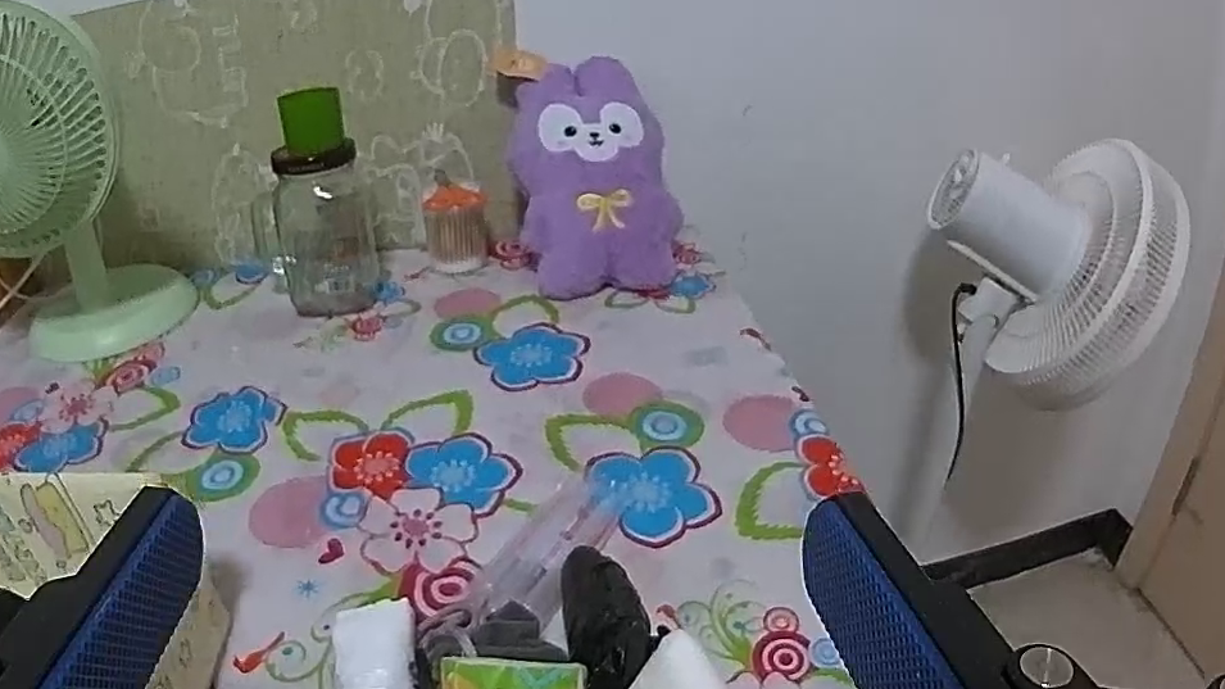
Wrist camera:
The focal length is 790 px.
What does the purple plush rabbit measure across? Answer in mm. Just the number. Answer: 119
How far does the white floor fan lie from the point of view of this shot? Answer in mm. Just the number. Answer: 615
